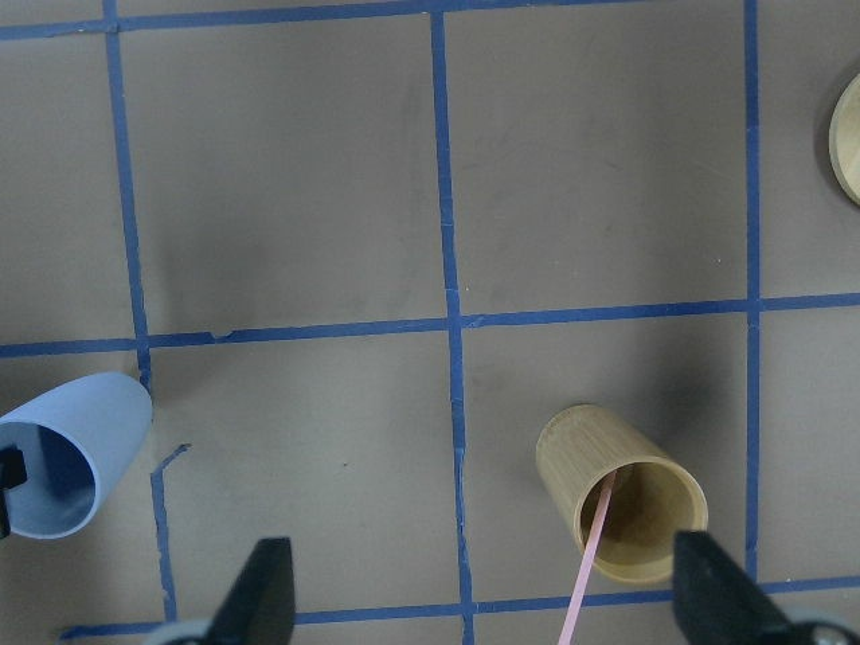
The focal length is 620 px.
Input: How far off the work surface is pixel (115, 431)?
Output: Approximately 9.4 cm
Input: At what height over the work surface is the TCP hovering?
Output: Approximately 33.4 cm
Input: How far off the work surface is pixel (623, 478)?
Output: Approximately 1.7 cm
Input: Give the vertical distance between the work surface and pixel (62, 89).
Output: Approximately 0.0 cm
